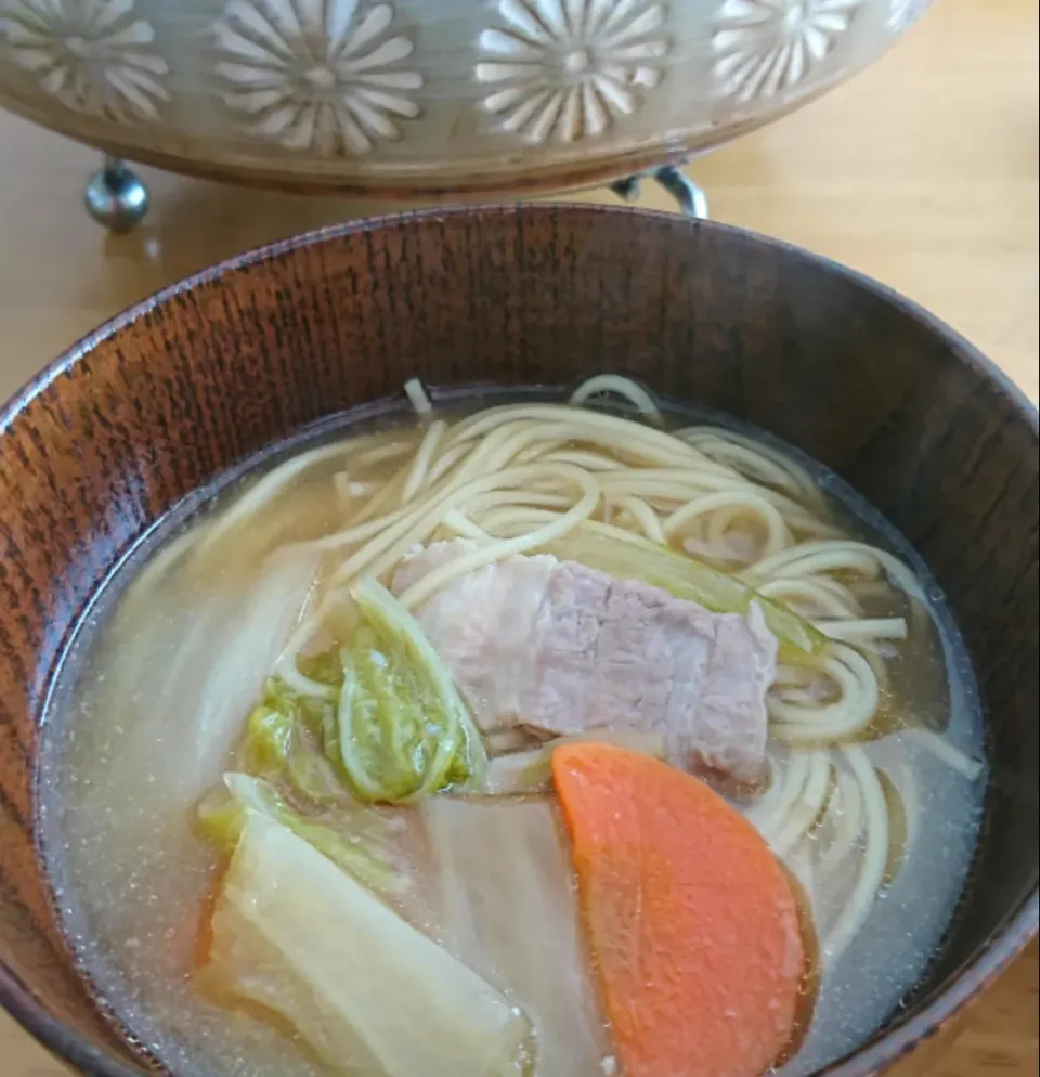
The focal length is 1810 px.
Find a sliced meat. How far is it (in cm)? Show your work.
Location: (601, 657)
Edges: (393, 588), (764, 709)
Size in pixels = √((764 - 393)² + (709 - 588)²) = 390 px
Real size ≈ 4.2 cm
Distance = focal length · real size / size in pixels = 1810 · 4.2 / 390 = 19.5 cm
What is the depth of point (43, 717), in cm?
19.9
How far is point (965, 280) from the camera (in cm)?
24.7
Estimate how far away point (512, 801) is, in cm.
18.7
